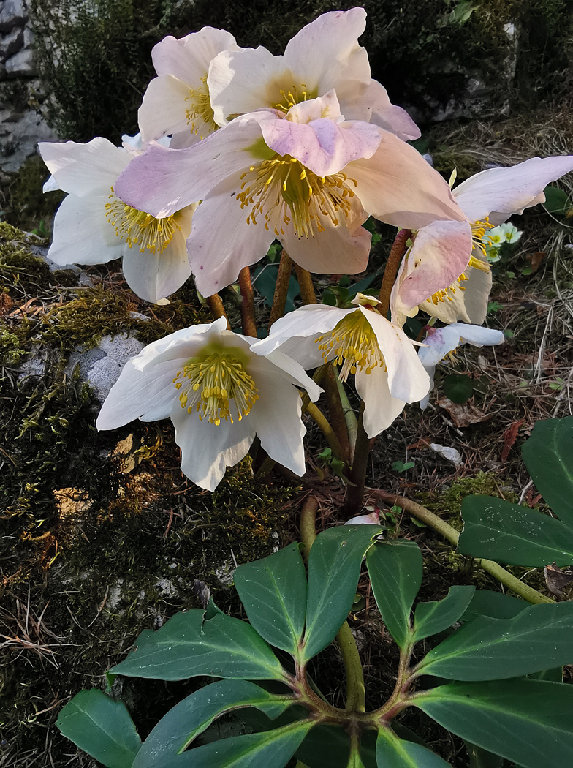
Input: How far does the camera sit from pixel (85, 448)?
Output: 20.6 centimeters.
Input: Give me the range from the camera to the pink-tinged flower at (289, 189).
Output: 16.2 centimeters.
Input: Checking: how far is the green stem at (454, 540) from my camera right now?
Output: 20.1 centimeters.
